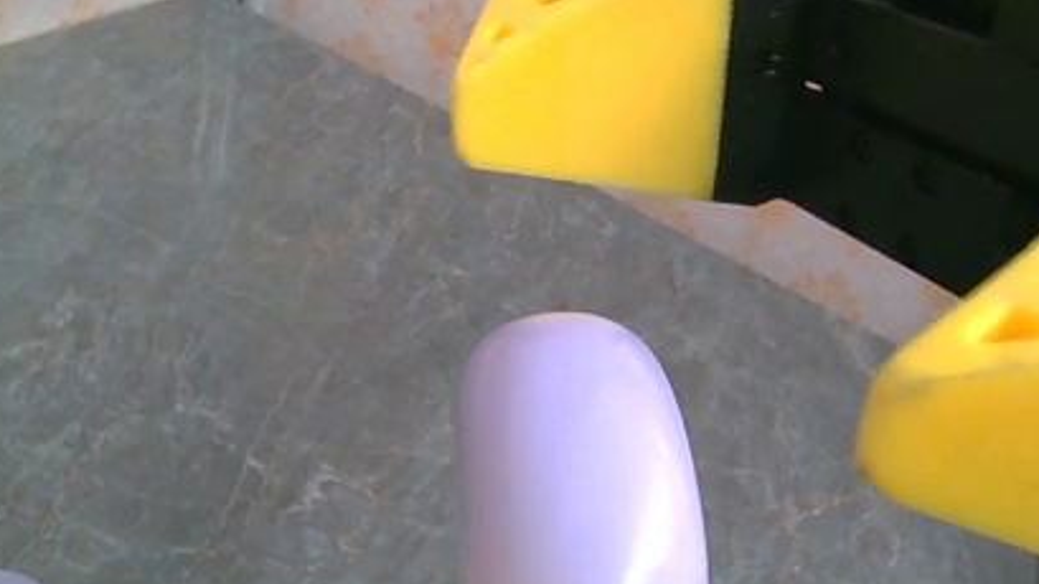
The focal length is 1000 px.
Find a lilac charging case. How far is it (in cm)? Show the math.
Pixel: (583, 524)
Edge pixels: (466, 582), (707, 567)
Apparent size = sqrt((707 - 466)**2 + (582 - 567)**2) = 241 px
True size ~ 1.9 cm
Distance = focal length * true size / apparent size = 1000 * 1.9 / 241 = 7.9 cm
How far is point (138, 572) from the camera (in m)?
0.385
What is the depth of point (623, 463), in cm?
7.9
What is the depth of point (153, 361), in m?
0.469
